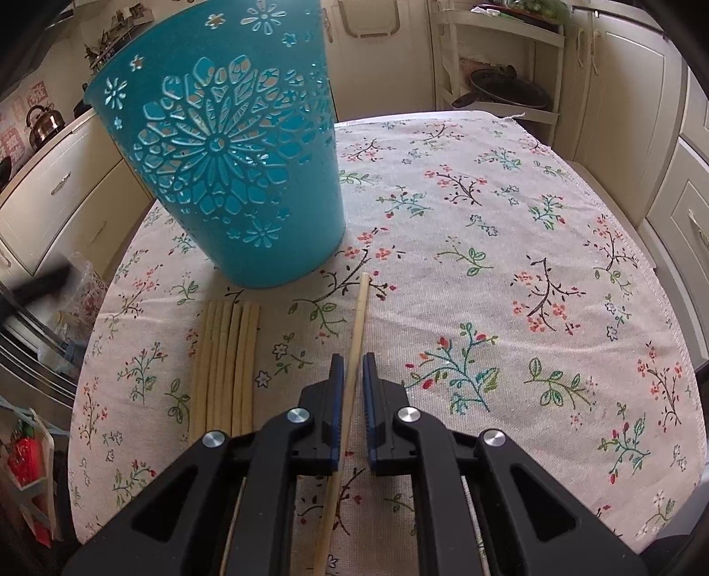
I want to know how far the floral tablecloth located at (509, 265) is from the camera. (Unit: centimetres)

Close to 14.9cm.

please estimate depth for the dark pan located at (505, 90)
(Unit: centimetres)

About 56.6cm.

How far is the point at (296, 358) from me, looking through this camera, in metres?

0.139m, roughly.

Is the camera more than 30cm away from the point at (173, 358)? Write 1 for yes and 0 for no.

0

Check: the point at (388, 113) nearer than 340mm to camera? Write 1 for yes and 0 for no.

0

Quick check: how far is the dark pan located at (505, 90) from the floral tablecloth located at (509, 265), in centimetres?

My estimate is 84.1cm.

